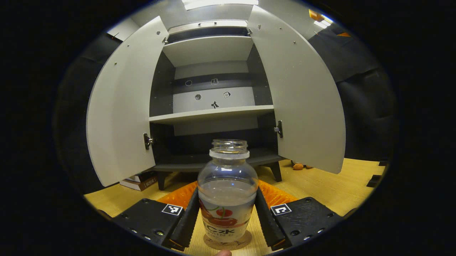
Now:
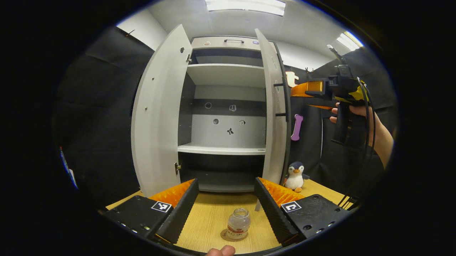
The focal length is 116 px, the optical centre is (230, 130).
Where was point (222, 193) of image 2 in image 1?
hidden
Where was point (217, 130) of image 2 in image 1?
[200, 105]
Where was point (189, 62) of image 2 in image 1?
[165, 43]
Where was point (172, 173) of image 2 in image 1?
[140, 148]
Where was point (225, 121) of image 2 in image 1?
[208, 95]
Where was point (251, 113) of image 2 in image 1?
[236, 85]
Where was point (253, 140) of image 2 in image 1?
hidden
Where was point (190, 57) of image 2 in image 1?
[166, 39]
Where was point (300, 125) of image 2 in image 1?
hidden
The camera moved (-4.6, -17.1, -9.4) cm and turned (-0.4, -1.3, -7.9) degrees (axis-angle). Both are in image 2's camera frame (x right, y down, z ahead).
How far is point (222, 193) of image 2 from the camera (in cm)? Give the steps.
In image 1: hidden, so can't triangulate
Estimated depth ≈ 56.0 cm
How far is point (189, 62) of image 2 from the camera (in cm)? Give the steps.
In image 1: (165, 43)
Lens distortion: too large to triangulate
Estimated depth ≈ 43.9 cm
